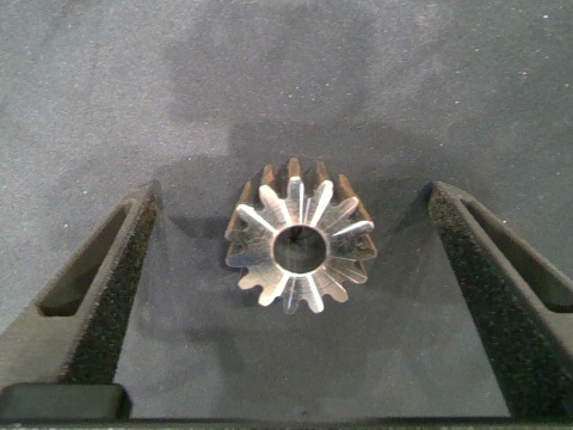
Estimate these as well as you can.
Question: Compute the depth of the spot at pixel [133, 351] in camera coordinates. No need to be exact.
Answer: The spot at pixel [133, 351] sits about 152 mm away.

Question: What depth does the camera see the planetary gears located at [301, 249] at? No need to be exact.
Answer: I'd say 119 mm.

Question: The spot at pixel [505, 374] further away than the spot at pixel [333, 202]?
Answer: No

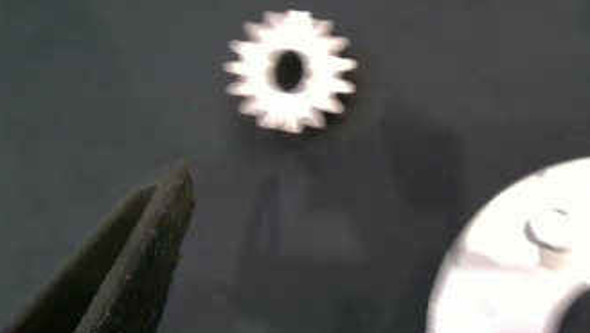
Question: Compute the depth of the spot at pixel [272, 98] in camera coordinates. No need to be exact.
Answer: The spot at pixel [272, 98] sits about 213 mm away.

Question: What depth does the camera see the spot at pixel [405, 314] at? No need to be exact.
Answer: I'd say 223 mm.

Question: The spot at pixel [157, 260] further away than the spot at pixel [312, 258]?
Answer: No

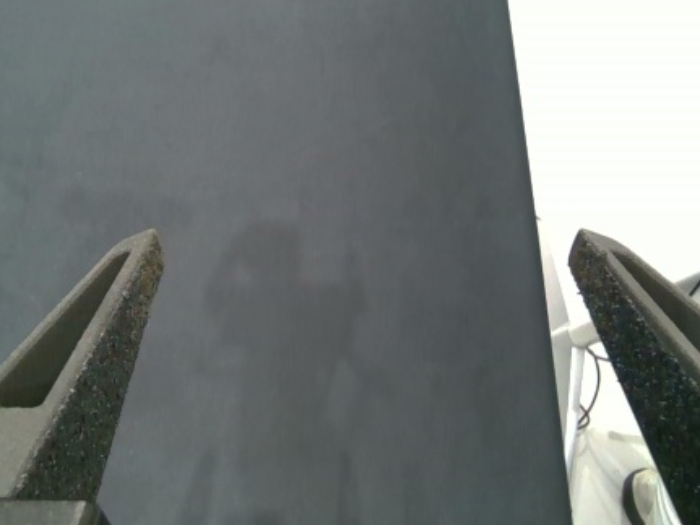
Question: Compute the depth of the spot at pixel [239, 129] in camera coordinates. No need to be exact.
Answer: The spot at pixel [239, 129] sits about 505 mm away.

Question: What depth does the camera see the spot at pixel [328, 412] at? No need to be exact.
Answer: I'd say 421 mm.

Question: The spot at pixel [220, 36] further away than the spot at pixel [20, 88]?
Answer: Yes

